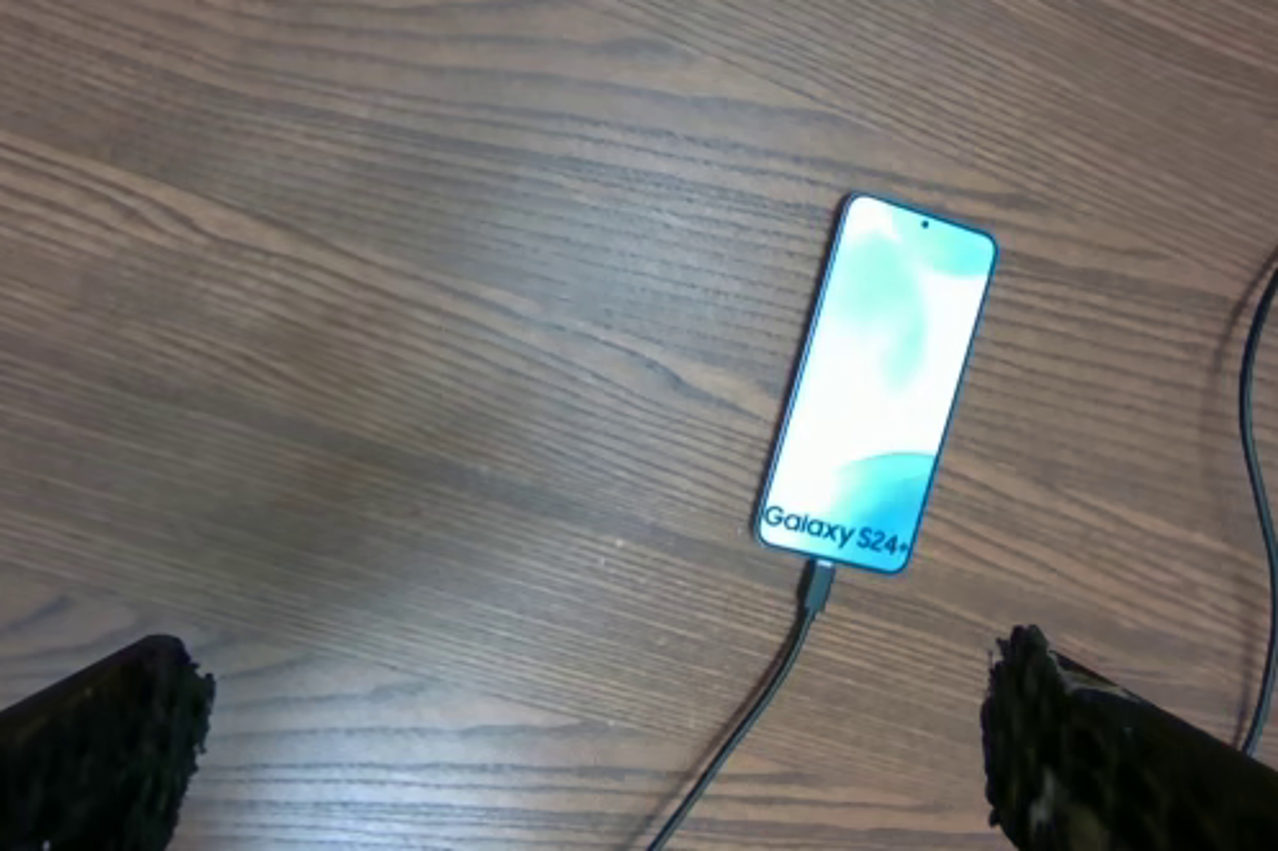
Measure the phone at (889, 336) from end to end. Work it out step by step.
True span: about 15.7 cm
Edge pixels: (826, 559), (925, 213)
Span in the image = sqrt((925 - 826)^2 + (559 - 213)^2) = 360 px
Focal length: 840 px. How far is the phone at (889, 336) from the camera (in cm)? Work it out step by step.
Depth = focal length * true span / span in the image = 840 * 15.7 / 360 = 36.6 cm
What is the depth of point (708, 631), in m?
0.368
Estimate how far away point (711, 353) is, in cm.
35.7
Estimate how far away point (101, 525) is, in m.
0.319
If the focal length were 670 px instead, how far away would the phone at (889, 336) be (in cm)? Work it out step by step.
Depth = focal length * true span / span in the image = 670 * 15.7 / 360 = 29.2 cm
